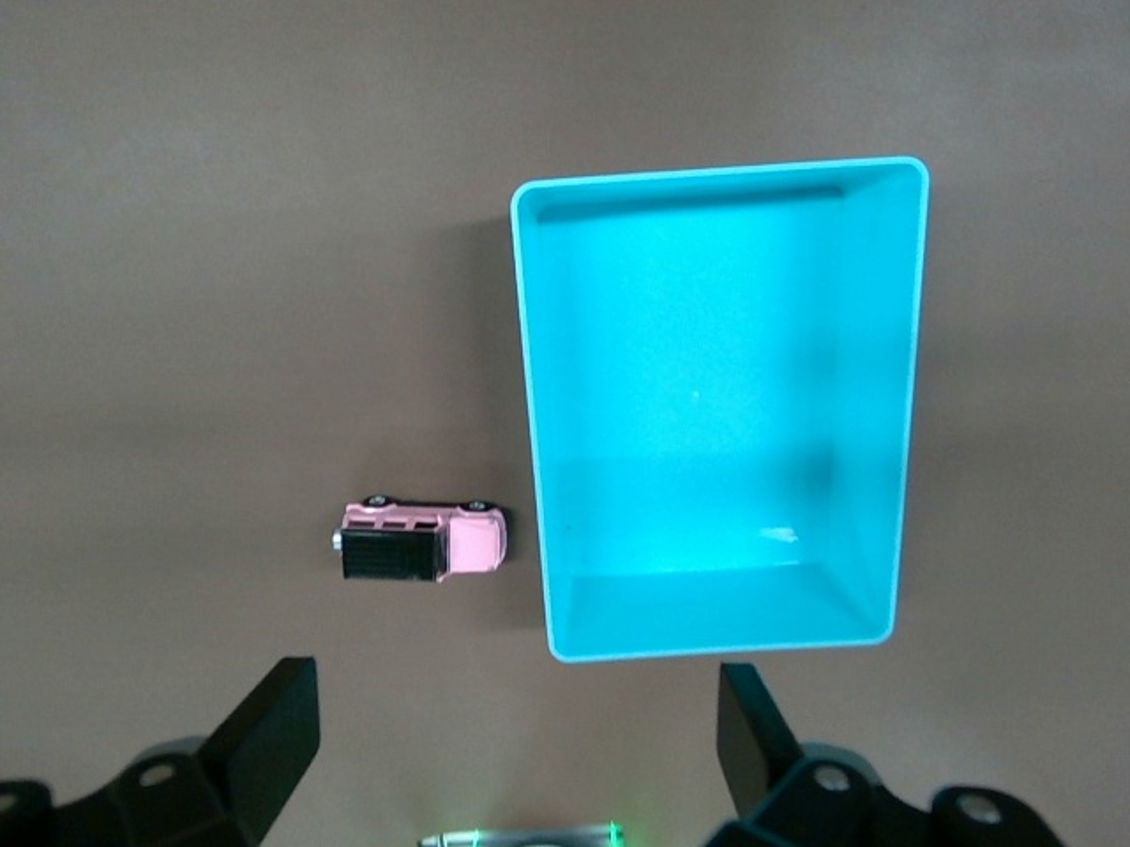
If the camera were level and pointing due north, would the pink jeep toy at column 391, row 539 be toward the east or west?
west

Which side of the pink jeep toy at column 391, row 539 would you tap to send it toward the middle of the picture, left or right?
left

